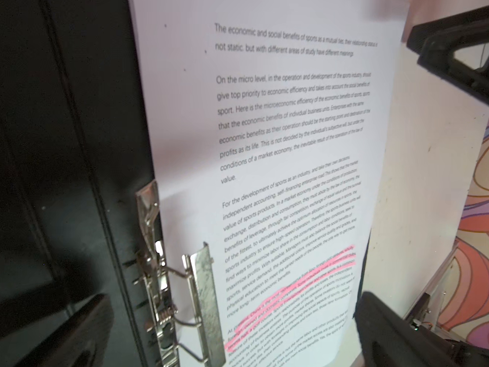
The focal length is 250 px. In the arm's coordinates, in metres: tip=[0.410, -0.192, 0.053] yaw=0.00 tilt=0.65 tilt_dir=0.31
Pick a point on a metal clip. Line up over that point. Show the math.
Metal clip: at (203, 308)
Where the gripper would land: (184, 262)
Offset right in the image ≈ 0.008 m
Offset up in the image ≈ -0.028 m
Image right, in the arm's axes = (cos(yaw), sin(yaw)) = (cos(0.00), sin(0.00)) = (1.000, 0.000)
Image up, in the arm's axes = (-sin(yaw), cos(yaw)) = (0.000, 1.000)
Move = offset right × image right + offset up × image up = 0.008 × (1.000, 0.000) + (-0.028) × (0.000, 1.000) = (0.008, -0.028) m
Goal = tip + move = (0.410, -0.192) + (0.008, -0.028) = (0.418, -0.220) m
Distance to move = √(0.008² + (-0.028)²) = 0.029 m
Already lined up (within 0.02 m)? 0.029 ≥ 0.02, so no
